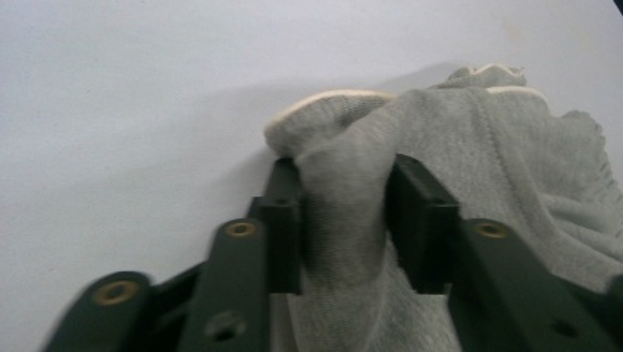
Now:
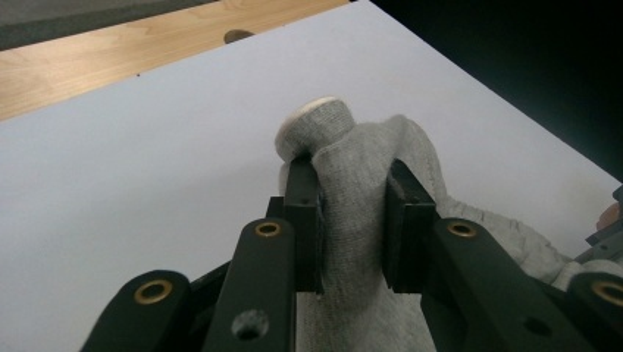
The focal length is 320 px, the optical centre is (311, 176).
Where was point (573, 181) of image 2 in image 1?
out of view
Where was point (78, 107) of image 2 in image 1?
out of view
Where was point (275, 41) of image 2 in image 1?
out of view
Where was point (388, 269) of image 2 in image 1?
on the gripper
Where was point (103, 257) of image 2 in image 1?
[108, 154]
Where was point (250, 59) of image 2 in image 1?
out of view
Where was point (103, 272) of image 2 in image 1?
[102, 186]
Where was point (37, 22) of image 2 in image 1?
out of view
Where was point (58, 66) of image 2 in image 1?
out of view
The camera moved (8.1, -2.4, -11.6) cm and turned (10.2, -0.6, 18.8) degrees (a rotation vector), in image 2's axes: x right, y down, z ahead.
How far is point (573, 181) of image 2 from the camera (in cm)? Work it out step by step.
Match in image 1: out of view, so can't triangulate
Depth ≈ 40.9 cm
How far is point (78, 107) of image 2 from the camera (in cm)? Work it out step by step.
Match in image 1: out of view, so can't triangulate
Depth ≈ 26.5 cm
